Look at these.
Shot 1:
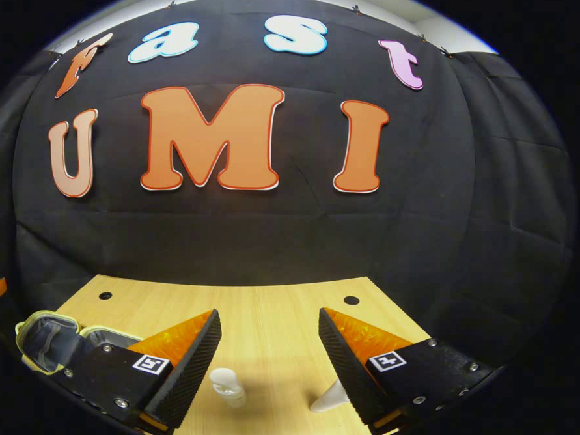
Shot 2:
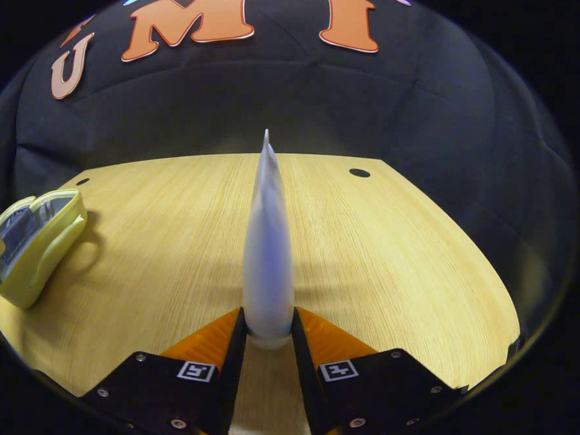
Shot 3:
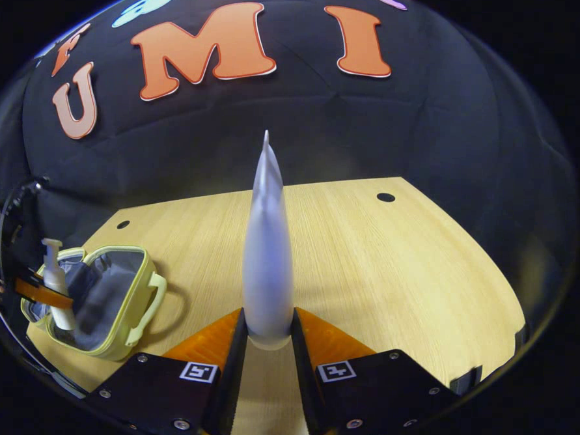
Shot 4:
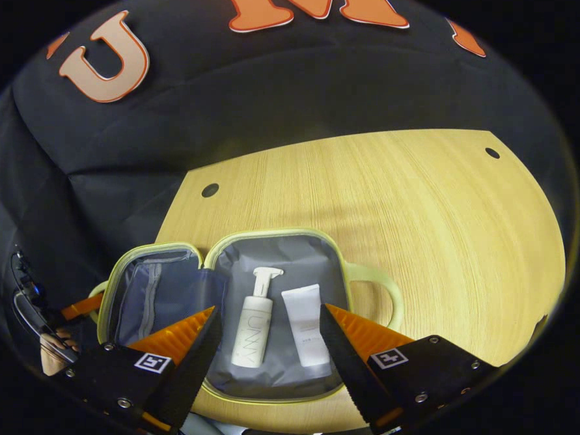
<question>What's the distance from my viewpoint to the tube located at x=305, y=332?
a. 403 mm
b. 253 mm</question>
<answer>b</answer>
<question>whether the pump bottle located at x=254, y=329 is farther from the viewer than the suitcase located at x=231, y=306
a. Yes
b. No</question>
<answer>b</answer>
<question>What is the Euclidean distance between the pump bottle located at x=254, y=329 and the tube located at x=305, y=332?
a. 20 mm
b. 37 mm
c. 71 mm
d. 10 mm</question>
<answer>c</answer>
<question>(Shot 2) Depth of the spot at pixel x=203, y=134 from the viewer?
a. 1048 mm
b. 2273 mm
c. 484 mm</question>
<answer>c</answer>
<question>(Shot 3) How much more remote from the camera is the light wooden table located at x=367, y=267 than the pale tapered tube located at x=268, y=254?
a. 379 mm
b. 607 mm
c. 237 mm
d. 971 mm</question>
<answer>c</answer>
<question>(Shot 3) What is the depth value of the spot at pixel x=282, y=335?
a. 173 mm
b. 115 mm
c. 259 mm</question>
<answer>b</answer>
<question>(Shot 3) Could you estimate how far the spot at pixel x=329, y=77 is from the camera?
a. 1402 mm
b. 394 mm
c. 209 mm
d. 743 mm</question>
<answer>b</answer>
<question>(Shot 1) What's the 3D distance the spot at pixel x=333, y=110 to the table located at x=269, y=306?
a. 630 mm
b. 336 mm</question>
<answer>a</answer>
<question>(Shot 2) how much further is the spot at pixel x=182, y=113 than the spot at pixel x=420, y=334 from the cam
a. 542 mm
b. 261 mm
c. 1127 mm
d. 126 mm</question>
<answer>b</answer>
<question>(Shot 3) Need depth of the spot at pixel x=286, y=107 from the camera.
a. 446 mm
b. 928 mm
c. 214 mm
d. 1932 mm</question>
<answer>a</answer>
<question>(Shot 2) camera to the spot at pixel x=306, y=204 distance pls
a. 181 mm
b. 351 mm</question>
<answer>b</answer>
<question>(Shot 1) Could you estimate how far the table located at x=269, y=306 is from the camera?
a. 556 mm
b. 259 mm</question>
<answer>a</answer>
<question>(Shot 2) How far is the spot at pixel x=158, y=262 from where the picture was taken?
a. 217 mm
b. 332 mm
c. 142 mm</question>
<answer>a</answer>
